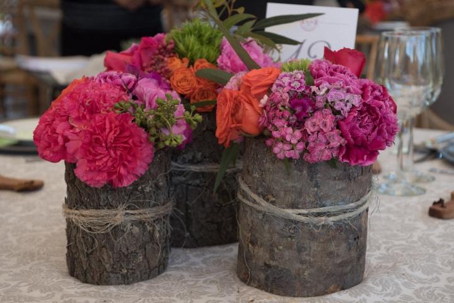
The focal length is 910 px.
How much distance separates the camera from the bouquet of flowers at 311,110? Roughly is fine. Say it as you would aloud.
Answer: Seventy-seven centimetres.
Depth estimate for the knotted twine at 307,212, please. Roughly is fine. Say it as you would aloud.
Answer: Seventy-nine centimetres.
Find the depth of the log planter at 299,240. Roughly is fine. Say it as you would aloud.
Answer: Eighty centimetres.
